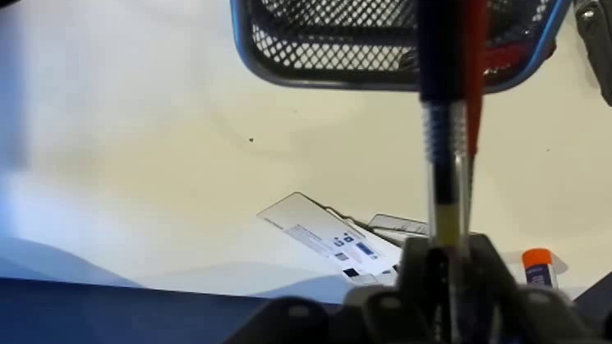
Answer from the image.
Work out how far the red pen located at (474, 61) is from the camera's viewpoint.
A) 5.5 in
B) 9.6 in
A
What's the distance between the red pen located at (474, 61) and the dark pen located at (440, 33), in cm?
1.0 cm
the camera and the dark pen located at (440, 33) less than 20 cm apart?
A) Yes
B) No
A
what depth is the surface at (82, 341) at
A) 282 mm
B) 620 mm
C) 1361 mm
B
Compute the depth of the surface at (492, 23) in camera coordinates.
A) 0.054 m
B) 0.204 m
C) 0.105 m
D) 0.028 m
B
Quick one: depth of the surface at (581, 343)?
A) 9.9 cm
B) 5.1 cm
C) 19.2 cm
A
